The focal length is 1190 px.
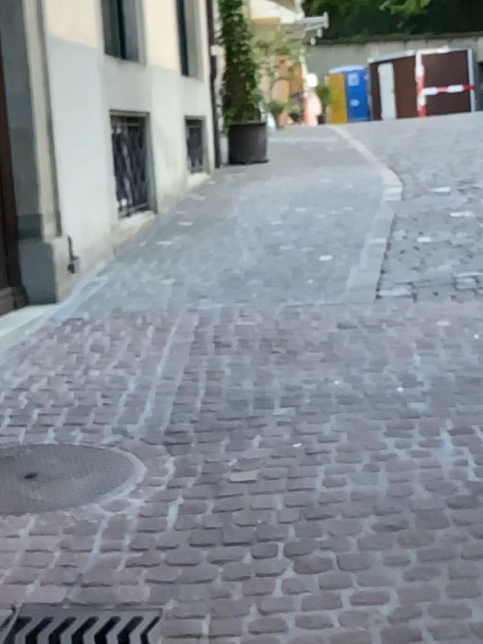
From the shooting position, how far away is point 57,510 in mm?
3643

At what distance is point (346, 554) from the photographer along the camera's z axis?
316cm

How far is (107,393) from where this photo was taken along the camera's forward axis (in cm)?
480

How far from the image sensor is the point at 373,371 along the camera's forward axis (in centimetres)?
484

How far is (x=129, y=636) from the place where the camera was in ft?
9.20

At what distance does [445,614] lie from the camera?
108 inches

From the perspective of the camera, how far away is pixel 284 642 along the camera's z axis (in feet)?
8.88

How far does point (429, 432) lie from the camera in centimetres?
406
